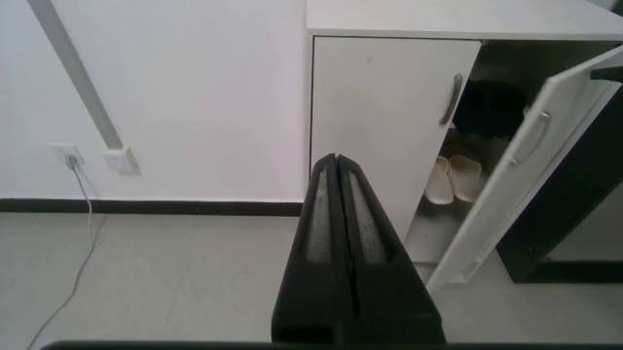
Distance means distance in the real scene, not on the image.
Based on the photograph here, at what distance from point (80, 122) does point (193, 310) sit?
678 millimetres

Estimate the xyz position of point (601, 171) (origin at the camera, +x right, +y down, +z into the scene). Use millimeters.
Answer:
(692, -20, 758)

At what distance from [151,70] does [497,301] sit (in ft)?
4.252

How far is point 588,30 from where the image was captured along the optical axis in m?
0.506

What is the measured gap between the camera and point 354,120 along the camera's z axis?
604 millimetres

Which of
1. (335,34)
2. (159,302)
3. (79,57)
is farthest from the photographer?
(159,302)

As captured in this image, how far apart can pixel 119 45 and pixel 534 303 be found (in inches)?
58.62

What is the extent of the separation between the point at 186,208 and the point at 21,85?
23.68 inches

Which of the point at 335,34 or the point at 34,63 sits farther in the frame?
the point at 34,63

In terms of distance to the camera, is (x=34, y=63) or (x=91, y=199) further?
(x=91, y=199)

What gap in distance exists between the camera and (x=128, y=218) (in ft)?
4.041

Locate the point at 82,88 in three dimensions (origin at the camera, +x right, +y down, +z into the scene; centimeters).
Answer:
(-62.6, -25.0, 87.3)

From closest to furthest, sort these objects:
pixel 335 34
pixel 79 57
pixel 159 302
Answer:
1. pixel 335 34
2. pixel 79 57
3. pixel 159 302

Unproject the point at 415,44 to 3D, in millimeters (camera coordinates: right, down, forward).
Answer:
(166, -215, 505)

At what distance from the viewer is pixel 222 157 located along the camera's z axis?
106.8cm

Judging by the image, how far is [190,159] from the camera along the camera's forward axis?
42.33 inches

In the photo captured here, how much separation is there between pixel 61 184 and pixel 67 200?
8.2 centimetres

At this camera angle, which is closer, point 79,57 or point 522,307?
point 79,57

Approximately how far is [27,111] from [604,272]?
1.925 meters

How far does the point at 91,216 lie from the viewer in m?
1.231

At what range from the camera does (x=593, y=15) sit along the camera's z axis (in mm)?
567

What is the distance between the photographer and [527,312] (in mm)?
1060

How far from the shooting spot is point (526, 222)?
1021 millimetres
